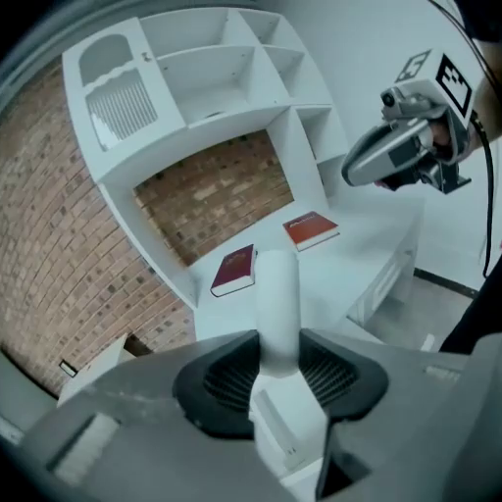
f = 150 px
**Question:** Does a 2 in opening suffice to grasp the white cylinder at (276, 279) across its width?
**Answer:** yes

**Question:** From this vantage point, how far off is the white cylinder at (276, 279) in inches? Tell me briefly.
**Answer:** It's 4.0 in away.

